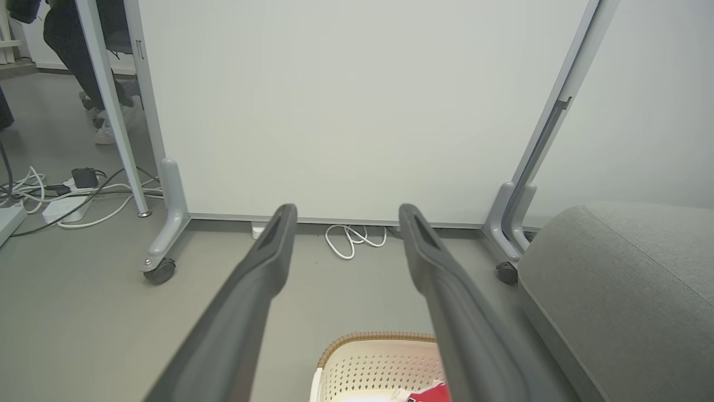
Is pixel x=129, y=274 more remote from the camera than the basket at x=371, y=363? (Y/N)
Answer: Y
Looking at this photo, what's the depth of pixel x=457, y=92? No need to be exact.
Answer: It's about 26 inches away.
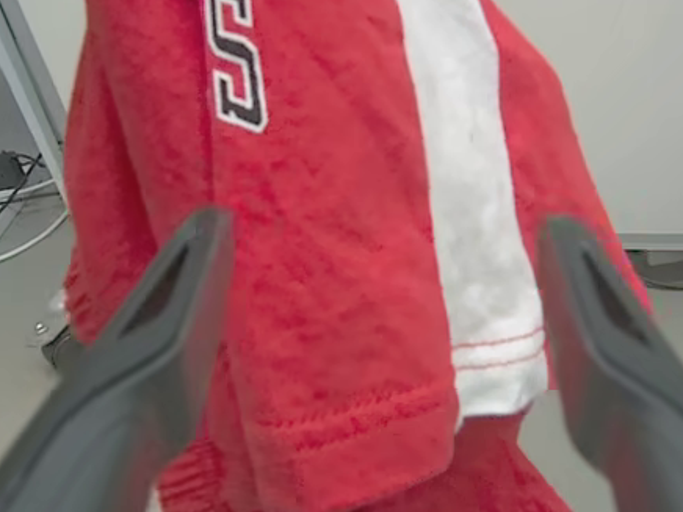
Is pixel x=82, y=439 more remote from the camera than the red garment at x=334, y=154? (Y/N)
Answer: N
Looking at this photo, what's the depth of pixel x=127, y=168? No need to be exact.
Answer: It's about 6 inches away.
